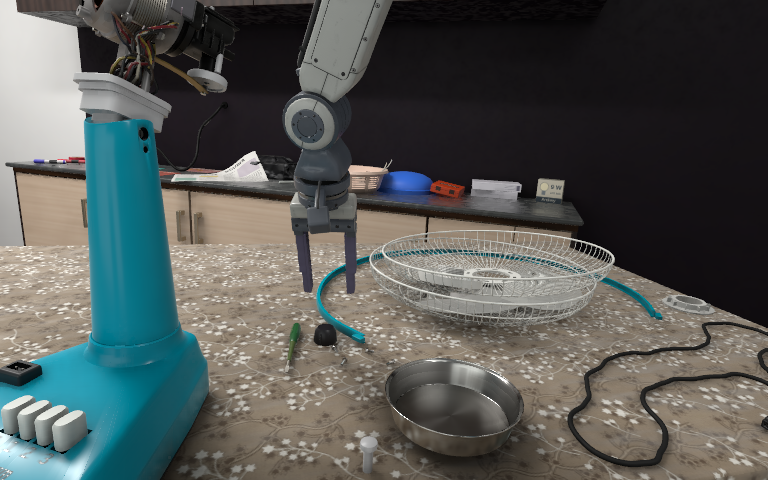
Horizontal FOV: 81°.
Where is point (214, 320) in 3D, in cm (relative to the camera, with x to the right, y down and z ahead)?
(-27.7, 13.1, 73.8)

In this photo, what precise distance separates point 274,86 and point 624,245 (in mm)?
1847

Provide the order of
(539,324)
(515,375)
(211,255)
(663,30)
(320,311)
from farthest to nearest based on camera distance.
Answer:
1. (663,30)
2. (211,255)
3. (320,311)
4. (539,324)
5. (515,375)

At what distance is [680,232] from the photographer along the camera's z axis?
1913mm

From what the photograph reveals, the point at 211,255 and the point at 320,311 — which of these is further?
the point at 211,255

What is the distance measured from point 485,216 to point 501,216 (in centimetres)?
6.4

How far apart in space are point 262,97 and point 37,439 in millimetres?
2237

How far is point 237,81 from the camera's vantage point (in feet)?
7.832

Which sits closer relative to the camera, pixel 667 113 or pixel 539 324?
pixel 539 324

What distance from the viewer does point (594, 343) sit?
0.730 meters

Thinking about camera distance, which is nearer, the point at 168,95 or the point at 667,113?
the point at 667,113

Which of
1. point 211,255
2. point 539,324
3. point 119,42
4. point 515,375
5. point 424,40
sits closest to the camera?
point 119,42

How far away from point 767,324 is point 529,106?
134.8 centimetres

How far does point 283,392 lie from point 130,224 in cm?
26.3

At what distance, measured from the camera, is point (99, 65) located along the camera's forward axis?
8.636ft

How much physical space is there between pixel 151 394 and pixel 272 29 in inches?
88.03

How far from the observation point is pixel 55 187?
2.305 metres

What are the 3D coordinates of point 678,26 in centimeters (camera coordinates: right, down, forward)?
(115.0, -83.4, 176.5)

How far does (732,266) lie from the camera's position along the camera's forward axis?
74.06 inches

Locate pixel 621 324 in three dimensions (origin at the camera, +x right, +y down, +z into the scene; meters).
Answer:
(0.427, 0.152, 0.812)

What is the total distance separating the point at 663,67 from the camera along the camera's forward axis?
180.8 centimetres

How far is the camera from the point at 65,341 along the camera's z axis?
644 mm

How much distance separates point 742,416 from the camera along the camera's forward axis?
552mm
